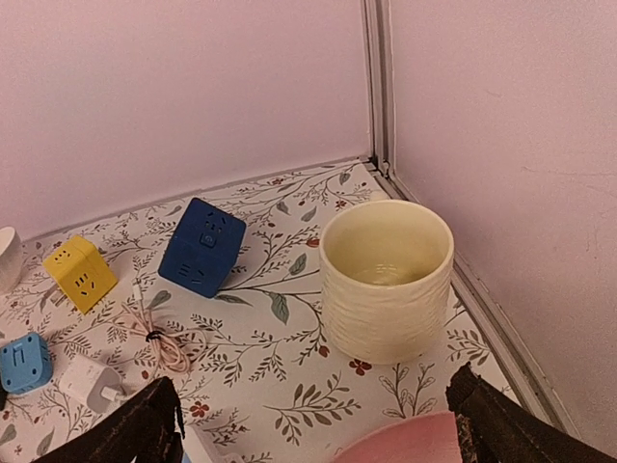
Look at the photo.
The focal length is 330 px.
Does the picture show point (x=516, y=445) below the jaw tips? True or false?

True.

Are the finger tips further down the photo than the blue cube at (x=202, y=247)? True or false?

True.

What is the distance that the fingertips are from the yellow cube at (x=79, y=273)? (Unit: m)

0.308

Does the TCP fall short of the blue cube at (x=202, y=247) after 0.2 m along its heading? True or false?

False.

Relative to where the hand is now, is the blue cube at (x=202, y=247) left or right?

left

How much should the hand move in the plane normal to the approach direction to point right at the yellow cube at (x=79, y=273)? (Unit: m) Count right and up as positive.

(-0.241, -0.075)

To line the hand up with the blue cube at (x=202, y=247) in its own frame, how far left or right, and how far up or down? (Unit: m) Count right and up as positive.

(-0.089, -0.038)

